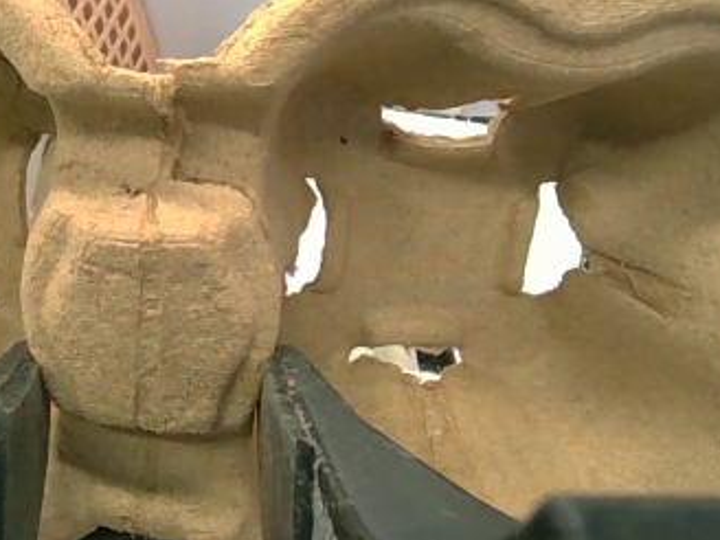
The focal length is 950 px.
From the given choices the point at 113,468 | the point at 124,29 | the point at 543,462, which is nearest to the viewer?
the point at 113,468

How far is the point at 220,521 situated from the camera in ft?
0.470

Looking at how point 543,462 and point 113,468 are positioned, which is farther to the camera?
point 543,462

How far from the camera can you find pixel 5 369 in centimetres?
12.4

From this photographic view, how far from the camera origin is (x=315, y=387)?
0.123 metres

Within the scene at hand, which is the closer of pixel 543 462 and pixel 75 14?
pixel 543 462

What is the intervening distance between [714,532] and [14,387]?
9.9 cm

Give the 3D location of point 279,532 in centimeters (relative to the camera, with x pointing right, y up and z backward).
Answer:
(-1.0, -3.0, -11.0)

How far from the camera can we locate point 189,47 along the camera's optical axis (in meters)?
0.844

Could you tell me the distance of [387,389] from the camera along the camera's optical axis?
16.9 centimetres

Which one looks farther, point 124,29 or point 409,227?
point 124,29

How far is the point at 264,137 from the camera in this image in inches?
4.89

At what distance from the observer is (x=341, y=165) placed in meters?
0.158

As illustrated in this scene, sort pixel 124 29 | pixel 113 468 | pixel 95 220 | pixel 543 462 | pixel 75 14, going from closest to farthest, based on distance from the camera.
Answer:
1. pixel 95 220
2. pixel 113 468
3. pixel 543 462
4. pixel 75 14
5. pixel 124 29

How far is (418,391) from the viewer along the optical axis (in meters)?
0.172

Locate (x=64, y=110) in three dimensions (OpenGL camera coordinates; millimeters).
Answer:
(-37, 20, -116)

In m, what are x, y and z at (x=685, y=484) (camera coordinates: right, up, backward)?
(0.049, -0.033, -0.158)

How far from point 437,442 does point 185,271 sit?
66 millimetres

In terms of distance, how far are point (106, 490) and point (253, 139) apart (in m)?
0.059

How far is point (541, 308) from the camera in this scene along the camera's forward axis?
17.5cm

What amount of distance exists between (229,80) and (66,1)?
0.619 metres

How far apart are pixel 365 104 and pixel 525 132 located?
0.028 meters
